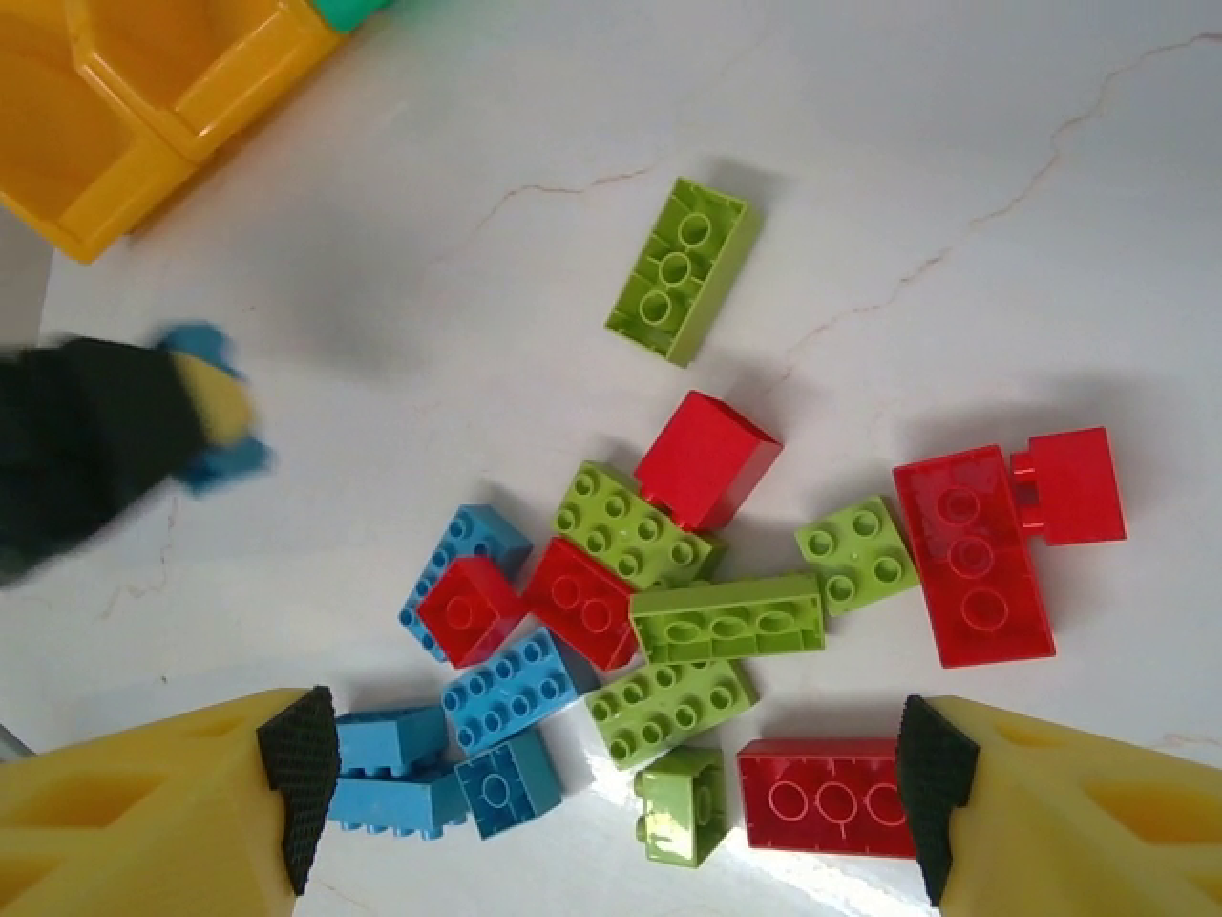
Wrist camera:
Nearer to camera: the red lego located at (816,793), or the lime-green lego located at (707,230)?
It's the red lego.

